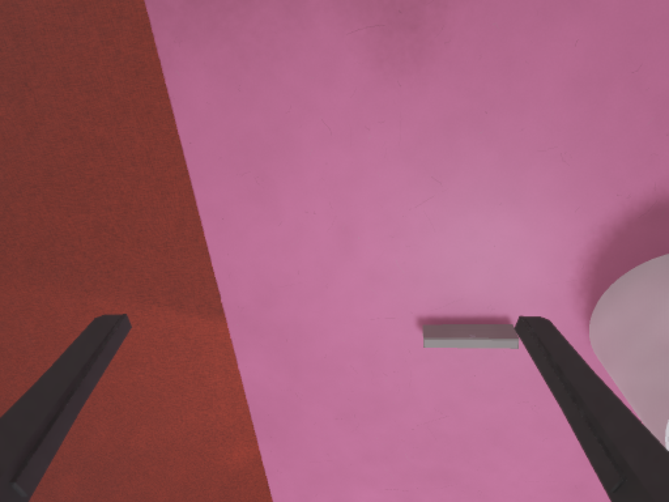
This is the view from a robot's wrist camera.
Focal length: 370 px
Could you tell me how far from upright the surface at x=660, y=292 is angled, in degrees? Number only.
1
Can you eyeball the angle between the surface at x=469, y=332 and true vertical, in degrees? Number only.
2
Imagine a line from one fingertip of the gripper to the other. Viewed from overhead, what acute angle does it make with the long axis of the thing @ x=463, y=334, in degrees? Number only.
8
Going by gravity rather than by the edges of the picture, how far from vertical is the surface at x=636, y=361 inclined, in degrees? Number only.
1
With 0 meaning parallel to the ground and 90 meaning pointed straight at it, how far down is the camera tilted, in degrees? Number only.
65
